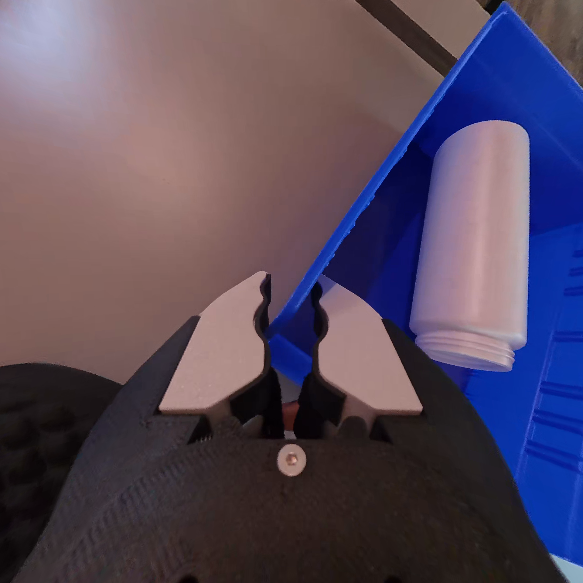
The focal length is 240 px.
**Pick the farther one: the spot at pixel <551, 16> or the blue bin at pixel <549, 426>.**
The spot at pixel <551, 16> is further away.

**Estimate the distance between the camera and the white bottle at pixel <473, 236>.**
It's 0.168 m away.

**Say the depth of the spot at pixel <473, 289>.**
0.158 m or so.

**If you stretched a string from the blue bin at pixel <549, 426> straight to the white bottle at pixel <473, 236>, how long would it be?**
Roughly 0.142 m.

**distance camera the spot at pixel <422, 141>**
Somewhere near 0.260 m.

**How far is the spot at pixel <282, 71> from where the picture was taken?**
The depth is 0.234 m.

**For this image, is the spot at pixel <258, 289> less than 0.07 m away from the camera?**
no

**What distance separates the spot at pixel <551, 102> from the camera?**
0.193 m from the camera.

